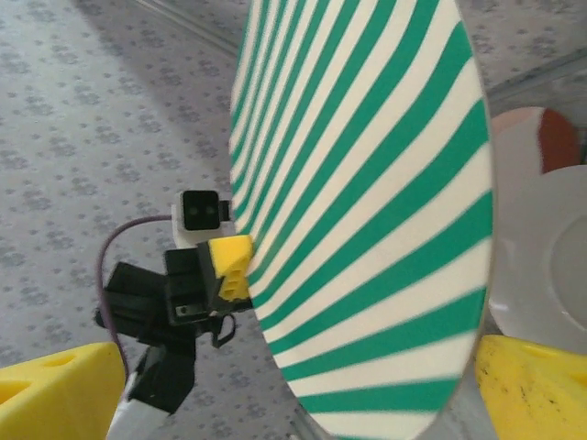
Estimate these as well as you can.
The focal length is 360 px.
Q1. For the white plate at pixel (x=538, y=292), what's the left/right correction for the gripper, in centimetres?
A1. right: 20.6 centimetres

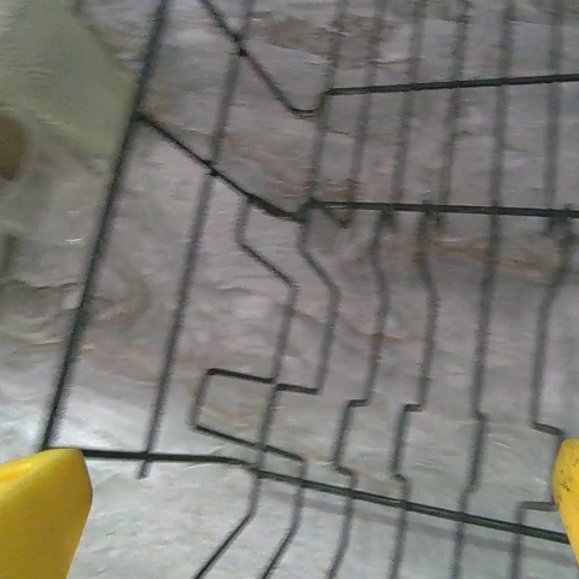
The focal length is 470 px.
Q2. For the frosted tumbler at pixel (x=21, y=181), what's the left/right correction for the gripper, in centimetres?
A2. left: 16.9 centimetres

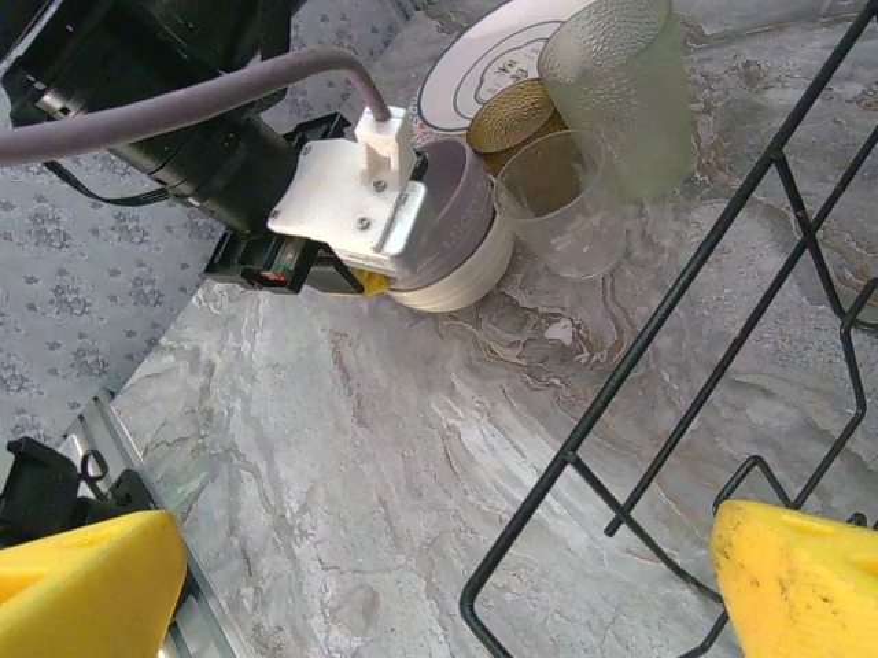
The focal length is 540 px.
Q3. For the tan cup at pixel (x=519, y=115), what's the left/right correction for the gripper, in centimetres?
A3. right: 5.7 centimetres

